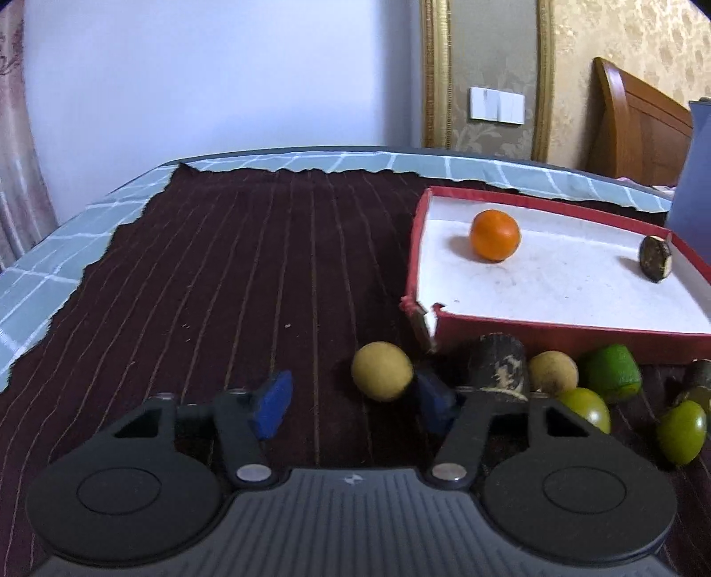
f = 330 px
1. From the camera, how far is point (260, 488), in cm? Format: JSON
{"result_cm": 5.6}
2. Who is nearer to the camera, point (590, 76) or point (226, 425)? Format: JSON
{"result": "point (226, 425)"}
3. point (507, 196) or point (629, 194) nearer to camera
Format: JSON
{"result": "point (507, 196)"}
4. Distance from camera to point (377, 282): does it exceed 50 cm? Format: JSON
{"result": false}
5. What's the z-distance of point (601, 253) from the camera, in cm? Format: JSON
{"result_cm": 26.2}
